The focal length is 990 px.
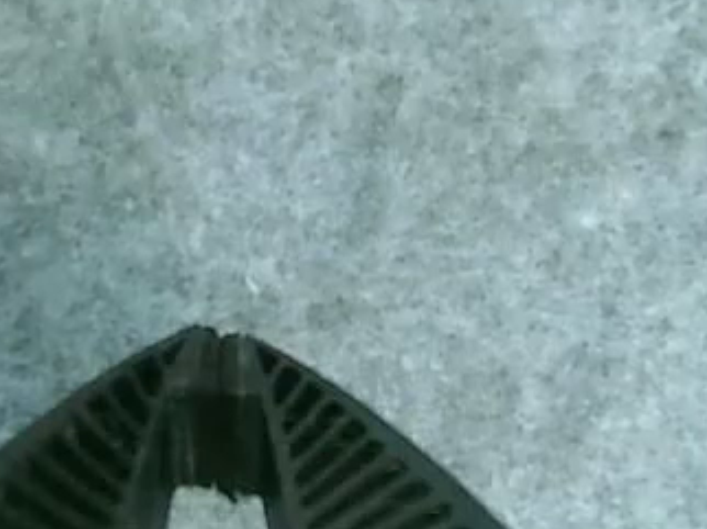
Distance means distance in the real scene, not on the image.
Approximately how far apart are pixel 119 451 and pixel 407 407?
0.171 ft

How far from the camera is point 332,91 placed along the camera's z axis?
0.139 m

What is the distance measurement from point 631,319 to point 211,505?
2.57 inches

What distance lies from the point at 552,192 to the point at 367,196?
0.027 meters

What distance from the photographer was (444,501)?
9.7 cm

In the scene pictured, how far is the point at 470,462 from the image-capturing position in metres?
0.144

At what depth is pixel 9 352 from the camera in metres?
0.131

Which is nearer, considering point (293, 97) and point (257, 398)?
point (257, 398)

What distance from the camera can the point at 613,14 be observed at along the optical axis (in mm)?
147

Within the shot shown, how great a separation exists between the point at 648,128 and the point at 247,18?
61 millimetres

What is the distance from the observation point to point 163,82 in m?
0.135

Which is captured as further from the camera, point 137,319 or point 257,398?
point 137,319

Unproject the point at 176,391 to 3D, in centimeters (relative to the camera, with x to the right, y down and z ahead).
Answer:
(-1.9, 1.4, 10.8)

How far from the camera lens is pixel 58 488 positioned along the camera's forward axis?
9.4 centimetres

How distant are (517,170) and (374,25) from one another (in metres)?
0.029

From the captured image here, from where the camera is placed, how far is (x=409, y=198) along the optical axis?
14.1cm

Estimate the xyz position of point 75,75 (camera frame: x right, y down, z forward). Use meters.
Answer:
(-0.038, -0.026, 0.132)

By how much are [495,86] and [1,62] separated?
0.070 m

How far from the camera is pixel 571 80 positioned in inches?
5.74

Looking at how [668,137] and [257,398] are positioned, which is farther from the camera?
[668,137]

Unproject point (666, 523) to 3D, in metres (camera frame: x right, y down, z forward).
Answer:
(0.045, 0.037, 0.149)
